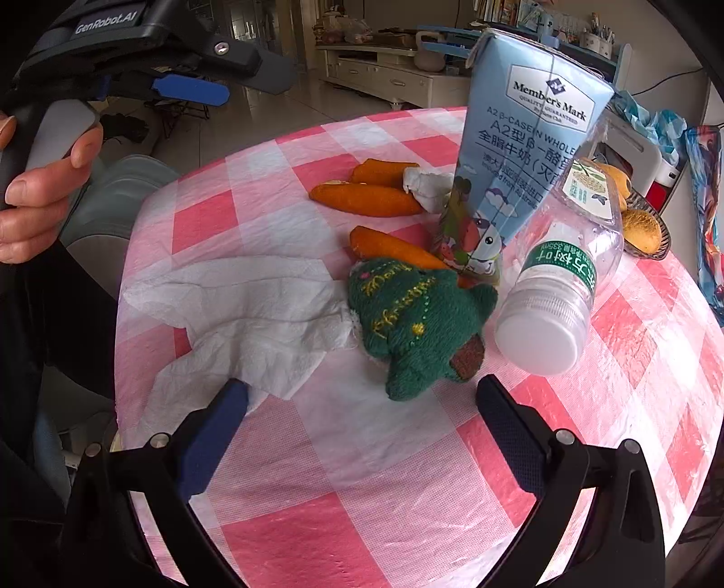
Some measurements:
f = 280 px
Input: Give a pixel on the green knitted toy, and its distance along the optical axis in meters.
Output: [416, 326], 0.101 m
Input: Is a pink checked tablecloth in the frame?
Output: yep
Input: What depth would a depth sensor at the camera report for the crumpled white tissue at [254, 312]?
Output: From where the picture was taken, the crumpled white tissue at [254, 312] is about 0.124 m away.
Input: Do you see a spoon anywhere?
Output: nope
